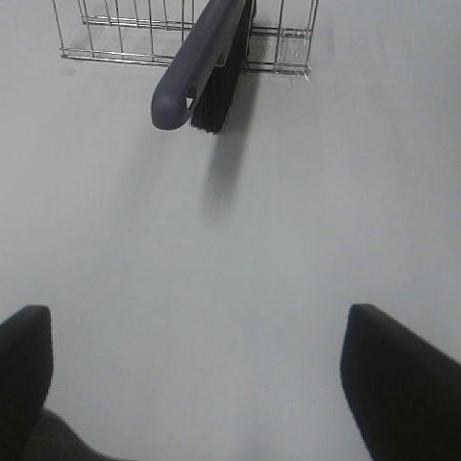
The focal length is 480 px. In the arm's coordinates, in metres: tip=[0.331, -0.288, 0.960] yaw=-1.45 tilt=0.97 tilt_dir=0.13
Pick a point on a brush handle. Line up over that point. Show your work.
Brush handle: pixel (204, 50)
Where the gripper would land: below the image
Gap right in the image ≈ 0.007 m
Gap up in the image ≈ 0.269 m
Image right, in the arm's axes = (cos(yaw), sin(yaw)) = (cos(-1.45), sin(-1.45)) = (0.121, -0.993)
Image up, in the arm's axes = (-sin(yaw), cos(yaw)) = (0.993, 0.121)
Move = gap right * image right + gap up * image up = 0.007 * (0.121, -0.993) + 0.269 * (0.993, 0.121) = (0.268, 0.026) m
Target = tip + move = (0.331, -0.288) + (0.268, 0.026) = (0.599, -0.262) m
Length of the move = sqrt(0.268^2 + 0.026^2) = 0.269 m
Lined up to begin with (within 0.02 m)? 0.269 >= 0.02, so no
